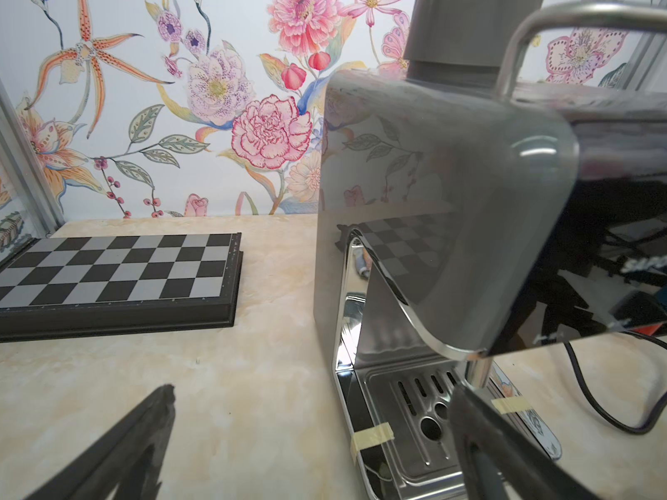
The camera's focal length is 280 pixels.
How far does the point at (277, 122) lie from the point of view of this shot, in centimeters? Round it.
53 cm
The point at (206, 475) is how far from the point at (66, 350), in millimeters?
223 mm
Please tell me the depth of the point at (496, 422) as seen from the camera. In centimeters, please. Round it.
8 cm
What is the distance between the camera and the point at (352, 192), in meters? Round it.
0.20 m
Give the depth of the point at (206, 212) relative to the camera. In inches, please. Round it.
23 in
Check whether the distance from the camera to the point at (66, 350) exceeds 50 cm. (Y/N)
N
